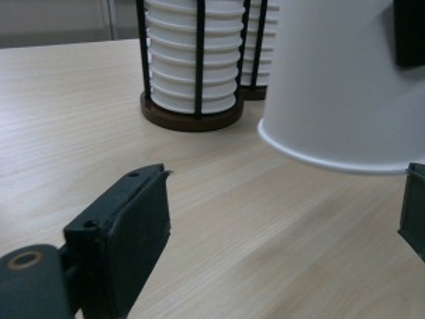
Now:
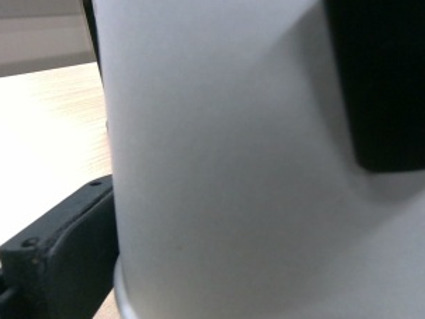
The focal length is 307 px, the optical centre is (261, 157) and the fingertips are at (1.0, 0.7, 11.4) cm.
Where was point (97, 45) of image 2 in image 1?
[144, 23]
